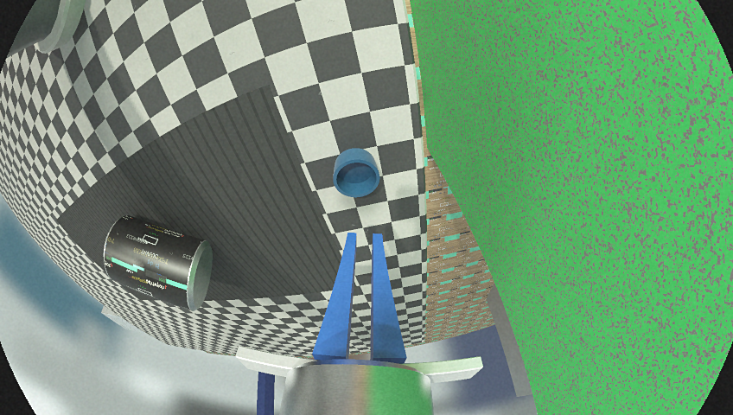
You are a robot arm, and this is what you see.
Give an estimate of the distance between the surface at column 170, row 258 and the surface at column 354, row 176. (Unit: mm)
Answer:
~177 millimetres
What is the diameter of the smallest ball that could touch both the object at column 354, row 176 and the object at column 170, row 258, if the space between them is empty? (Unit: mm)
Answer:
~142 millimetres
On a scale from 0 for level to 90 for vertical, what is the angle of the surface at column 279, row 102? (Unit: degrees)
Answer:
~1°
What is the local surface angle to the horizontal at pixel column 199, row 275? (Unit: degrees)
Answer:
~90°
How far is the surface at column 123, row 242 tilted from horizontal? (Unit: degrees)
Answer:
~73°
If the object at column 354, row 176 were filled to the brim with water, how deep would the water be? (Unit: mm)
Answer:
~13 millimetres
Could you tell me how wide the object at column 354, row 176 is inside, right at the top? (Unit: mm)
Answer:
~27 millimetres
